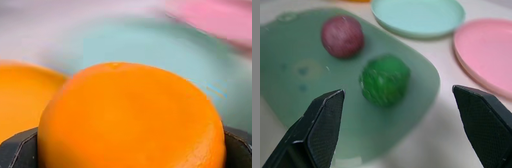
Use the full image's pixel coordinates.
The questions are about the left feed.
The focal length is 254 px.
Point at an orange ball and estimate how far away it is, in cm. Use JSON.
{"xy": [133, 155], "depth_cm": 7.0}
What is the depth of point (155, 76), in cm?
9.1
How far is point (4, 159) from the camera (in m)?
0.069
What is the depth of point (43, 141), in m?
0.080
